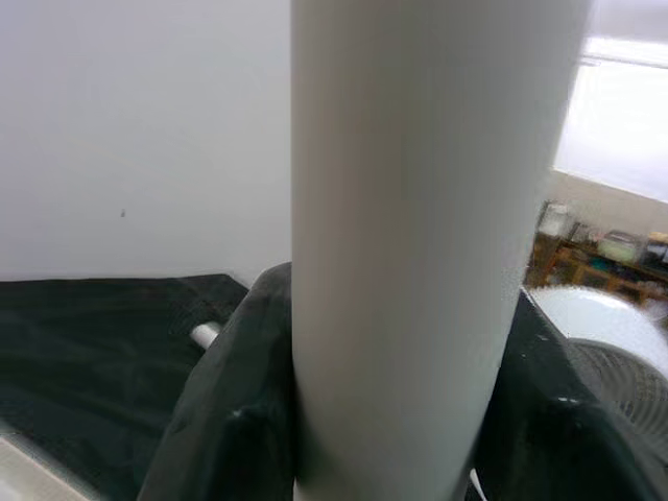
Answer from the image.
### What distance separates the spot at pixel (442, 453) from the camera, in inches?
approximately 2.4 in

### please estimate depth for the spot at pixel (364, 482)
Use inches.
approximately 2.4 in

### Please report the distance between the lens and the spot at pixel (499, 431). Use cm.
approximately 6.1 cm

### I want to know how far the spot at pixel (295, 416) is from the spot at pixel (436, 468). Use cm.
approximately 2.2 cm

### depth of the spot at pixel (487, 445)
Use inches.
approximately 2.5 in

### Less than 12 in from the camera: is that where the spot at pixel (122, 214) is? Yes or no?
no

